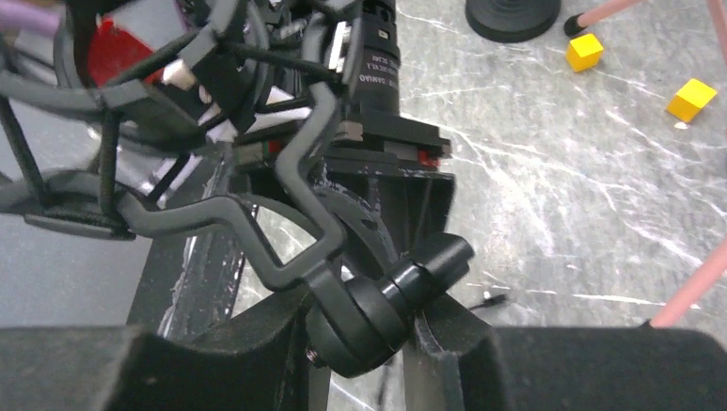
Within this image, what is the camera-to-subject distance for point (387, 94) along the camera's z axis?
0.636 ft

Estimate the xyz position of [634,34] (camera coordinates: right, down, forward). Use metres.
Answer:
(0.300, -0.190, 0.435)

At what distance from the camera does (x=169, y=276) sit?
18.05 inches

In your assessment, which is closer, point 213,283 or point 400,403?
point 400,403

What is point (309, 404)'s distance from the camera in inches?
3.54

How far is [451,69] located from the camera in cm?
47.5

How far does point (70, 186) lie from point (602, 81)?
18.70 inches

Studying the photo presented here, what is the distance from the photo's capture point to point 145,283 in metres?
0.462

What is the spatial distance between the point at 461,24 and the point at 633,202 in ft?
0.937

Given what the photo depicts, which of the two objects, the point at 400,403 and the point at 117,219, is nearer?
the point at 117,219

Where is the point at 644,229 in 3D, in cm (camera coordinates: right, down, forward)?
(26.0, 2.3, 36.2)

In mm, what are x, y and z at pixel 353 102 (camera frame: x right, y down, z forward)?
(-4, -46, 182)

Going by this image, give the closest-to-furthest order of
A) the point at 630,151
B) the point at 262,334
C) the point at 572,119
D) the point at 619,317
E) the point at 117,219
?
the point at 262,334
the point at 117,219
the point at 619,317
the point at 630,151
the point at 572,119

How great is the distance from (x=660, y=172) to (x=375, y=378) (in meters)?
0.335

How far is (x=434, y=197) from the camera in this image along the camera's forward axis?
0.218 metres

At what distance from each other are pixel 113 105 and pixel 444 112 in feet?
1.277

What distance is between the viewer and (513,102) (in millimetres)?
441

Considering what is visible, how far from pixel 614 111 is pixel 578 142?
0.171 feet

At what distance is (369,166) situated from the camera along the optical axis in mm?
172

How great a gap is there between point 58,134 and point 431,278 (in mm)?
666

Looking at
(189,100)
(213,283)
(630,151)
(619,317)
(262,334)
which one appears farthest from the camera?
(213,283)

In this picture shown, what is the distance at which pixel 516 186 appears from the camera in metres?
0.406

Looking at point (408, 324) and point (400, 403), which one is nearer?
point (408, 324)
